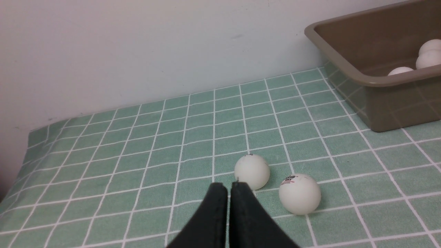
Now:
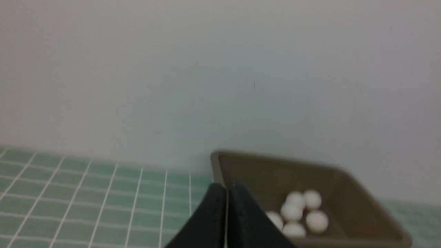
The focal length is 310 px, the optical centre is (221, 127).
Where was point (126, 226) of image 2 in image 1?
[242, 132]
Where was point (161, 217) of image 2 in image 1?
[275, 115]
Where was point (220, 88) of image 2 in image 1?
out of view
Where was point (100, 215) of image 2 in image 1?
[214, 130]
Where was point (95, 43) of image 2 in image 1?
out of view
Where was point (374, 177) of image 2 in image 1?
out of view
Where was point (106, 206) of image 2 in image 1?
[217, 123]
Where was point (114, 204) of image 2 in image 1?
[224, 119]
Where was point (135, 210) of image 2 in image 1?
[247, 117]
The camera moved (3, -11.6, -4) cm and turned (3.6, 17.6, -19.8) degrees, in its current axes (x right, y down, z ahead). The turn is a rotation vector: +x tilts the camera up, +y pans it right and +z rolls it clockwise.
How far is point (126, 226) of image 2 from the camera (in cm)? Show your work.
Same point in image 1: (242, 132)
Lens distortion: small
Without the rotation = (242, 132) rotated by (-3.6, -17.6, 19.8) degrees = (141, 142)
Shift in y = 142 - 226 = -84 px
Pixels from centre = 142 - 127 = 15 px
Depth = (focal length * move down - pixels from centre * move ahead) / shift = (310 * (-11.6) - 15 * (-4)) / (-84) = (-3596 - (-60)) / (-84) = -3536 / (-84) = 42.1 cm
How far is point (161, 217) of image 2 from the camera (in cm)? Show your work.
Same point in image 1: (275, 115)
Lens distortion: small
Without the rotation = (275, 115) rotated by (-3.6, -17.6, 19.8) degrees = (178, 137)
Shift in y = 137 - 217 = -80 px
Pixels from centre = 137 - 127 = 10 px
Depth = (focal length * move down - pixels from centre * move ahead) / shift = (310 * (-11.6) - 10 * (-4)) / (-80) = (-3596 - (-40)) / (-80) = -3556 / (-80) = 44.5 cm
